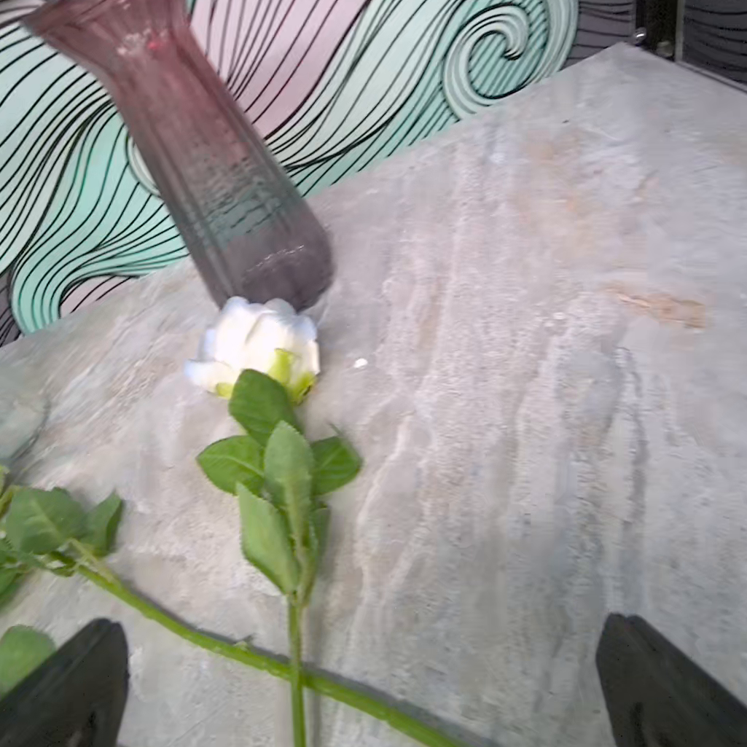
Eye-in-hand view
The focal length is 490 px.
Counting items across the picture from one side, which side, right or left, should you count from for the white rose near (x=259, y=337) to be counted before the purple vase? Answer in JSON.
=> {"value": "right"}
Cropping away the lower part of the picture bit by bit, which of the purple vase or the white rose near (x=259, y=337) is the last to remain? Answer in JSON.
=> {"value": "the purple vase"}
From the point of view of a person staring straight into this camera, is the purple vase toward their left or right? Answer in JSON.
=> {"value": "right"}
If you slide a sheet of paper down over the printed photo from its top edge, which of the white rose near (x=259, y=337) or the purple vase gets hidden first? Answer in JSON.
=> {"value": "the purple vase"}
